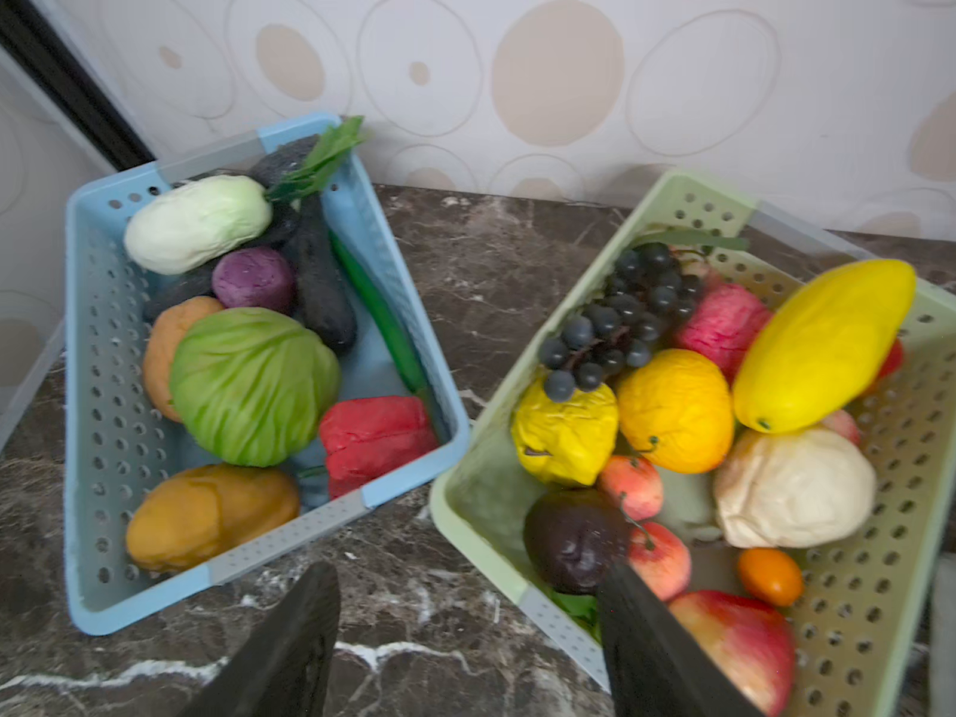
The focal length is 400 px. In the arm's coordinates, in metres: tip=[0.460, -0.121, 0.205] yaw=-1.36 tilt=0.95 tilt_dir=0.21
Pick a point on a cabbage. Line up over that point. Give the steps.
Cabbage: pixel (254, 377)
Spot straight below the gripper: (463, 586)
Gap right in the image ~ -0.118 m
Gap up in the image ~ 0.101 m
Image right, in the arm's axes = (cos(yaw), sin(yaw)) = (cos(-1.36), sin(-1.36)) = (0.209, -0.978)
Image up, in the arm's axes = (-sin(yaw), cos(yaw)) = (0.978, 0.209)
Move = gap right * image right + gap up * image up = -0.118 * (0.209, -0.978) + 0.101 * (0.978, 0.209) = (0.074, 0.137) m
New position = tip + move = (0.460, -0.121) + (0.074, 0.137) = (0.534, 0.016) m
Distance to move = sqrt(0.074**2 + 0.137**2) = 0.156 m
Lined up to begin with (within 0.02 m)? 0.156 >= 0.02, so no
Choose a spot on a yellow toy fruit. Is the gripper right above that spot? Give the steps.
Yellow toy fruit: pixel (676, 419)
Spot straight below the gripper: (463, 586)
Gap right in the image ~ 0.125 m
Gap up in the image ~ 0.080 m
Image right, in the arm's axes = (cos(yaw), sin(yaw)) = (cos(-1.36), sin(-1.36)) = (0.209, -0.978)
Image up, in the arm's axes = (-sin(yaw), cos(yaw)) = (0.978, 0.209)
Move = gap right * image right + gap up * image up = 0.125 * (0.209, -0.978) + 0.080 * (0.978, 0.209) = (0.104, -0.106) m
New position = tip + move = (0.460, -0.121) + (0.104, -0.106) = (0.564, -0.227) m
Distance to move = sqrt(0.104**2 + (-0.106)**2) = 0.148 m
Lined up (within 0.02 m)? 0.148 >= 0.02, so no
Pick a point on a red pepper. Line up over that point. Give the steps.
Red pepper: pixel (377, 434)
Spot straight below the gripper: (463, 586)
Gap right in the image ~ -0.052 m
Gap up in the image ~ 0.078 m
Image right, in the arm's axes = (cos(yaw), sin(yaw)) = (cos(-1.36), sin(-1.36)) = (0.209, -0.978)
Image up, in the arm's axes = (-sin(yaw), cos(yaw)) = (0.978, 0.209)
Move = gap right * image right + gap up * image up = -0.052 * (0.209, -0.978) + 0.078 * (0.978, 0.209) = (0.065, 0.067) m
New position = tip + move = (0.460, -0.121) + (0.065, 0.067) = (0.525, -0.054) m
Distance to move = sqrt(0.065**2 + 0.067**2) = 0.093 m
Lined up to begin with (within 0.02 m)? 0.093 >= 0.02, so no
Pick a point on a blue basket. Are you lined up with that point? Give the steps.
Blue basket: pixel (126, 446)
Spot straight below the gripper: (463, 586)
Gap right in the image ~ -0.214 m
Gap up in the image ~ 0.076 m
Image right, in the arm's axes = (cos(yaw), sin(yaw)) = (cos(-1.36), sin(-1.36)) = (0.209, -0.978)
Image up, in the arm's axes = (-sin(yaw), cos(yaw)) = (0.978, 0.209)
Move = gap right * image right + gap up * image up = -0.214 * (0.209, -0.978) + 0.076 * (0.978, 0.209) = (0.030, 0.225) m
New position = tip + move = (0.460, -0.121) + (0.030, 0.225) = (0.490, 0.104) m
Distance to move = sqrt(0.030**2 + 0.225**2) = 0.227 m
Lined up (within 0.02 m)? 0.227 >= 0.02, so no
